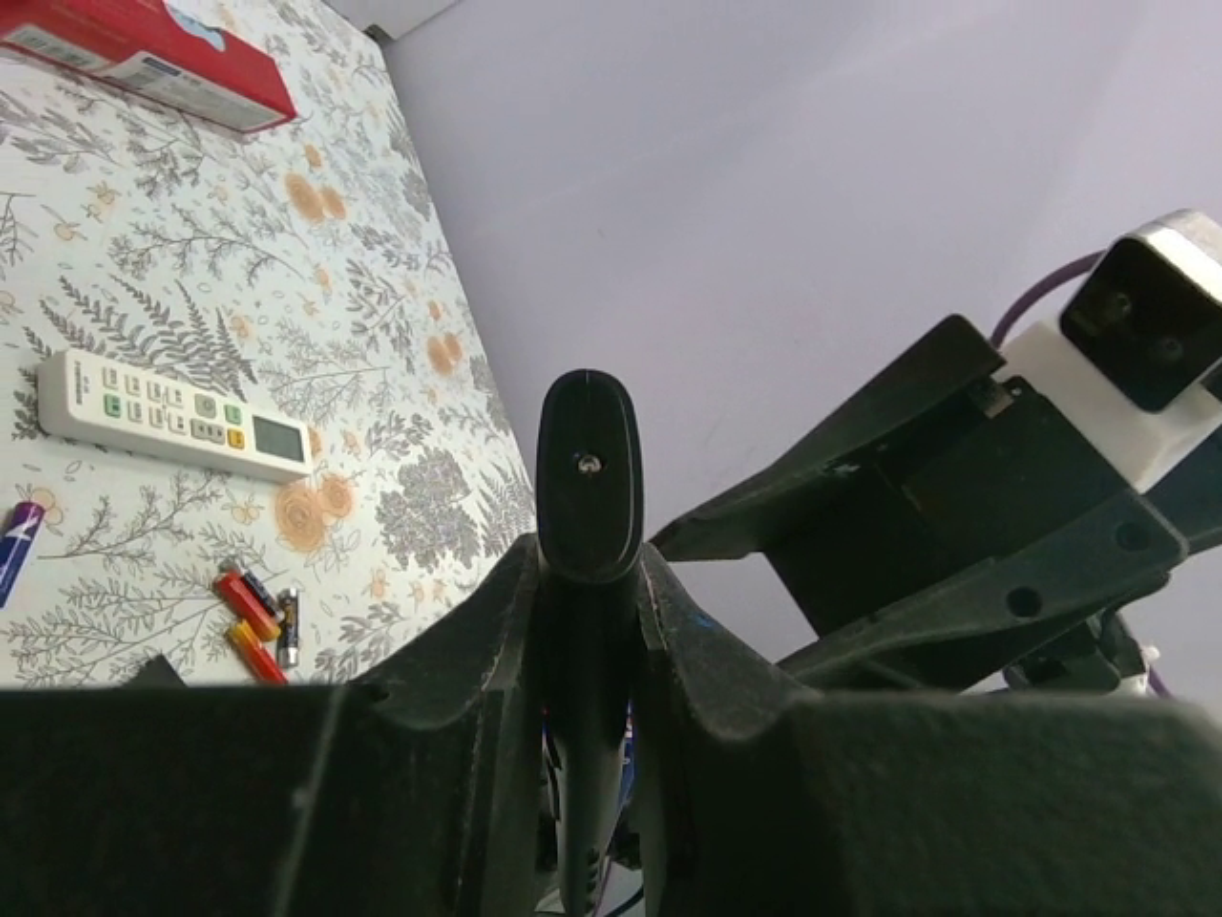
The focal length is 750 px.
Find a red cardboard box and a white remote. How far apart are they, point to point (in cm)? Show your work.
Red cardboard box: at (138, 46), depth ≈ 38.4 cm
White remote: at (96, 400), depth ≈ 32.3 cm
Gap in the image plane ≈ 19.0 cm
Depth gap = 38.4 − 32.3 = 6.1 cm
Straight-line distance = √(gap in the image plane² + depth gap²) = √(19.0² + 6.1²) = 20.0 cm
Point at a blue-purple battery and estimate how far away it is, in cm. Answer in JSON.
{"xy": [27, 514], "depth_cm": 29.0}
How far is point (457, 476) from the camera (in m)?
0.655
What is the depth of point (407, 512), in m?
0.563
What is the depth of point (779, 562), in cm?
25.3
